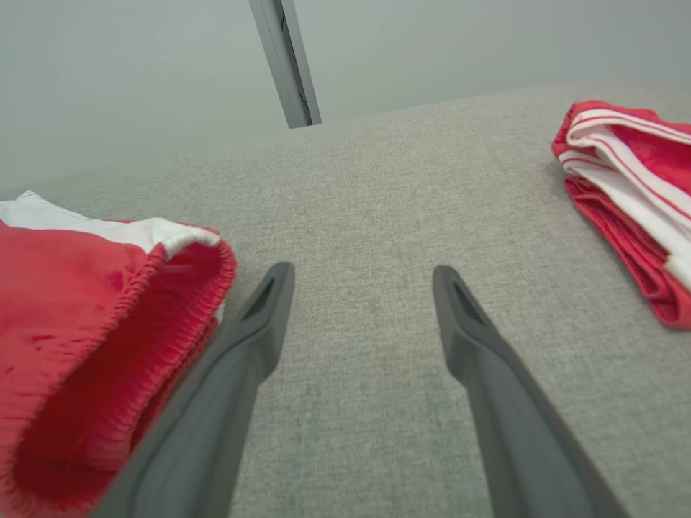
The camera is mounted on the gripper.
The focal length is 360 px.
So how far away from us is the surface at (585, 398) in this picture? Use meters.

About 0.118 meters.

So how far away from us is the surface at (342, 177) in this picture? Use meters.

About 0.254 meters.

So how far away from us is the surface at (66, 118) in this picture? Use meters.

About 0.650 meters.

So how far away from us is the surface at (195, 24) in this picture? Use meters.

About 0.553 meters.

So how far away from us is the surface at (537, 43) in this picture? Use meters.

About 0.543 meters.

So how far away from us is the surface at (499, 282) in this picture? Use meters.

About 0.160 meters.

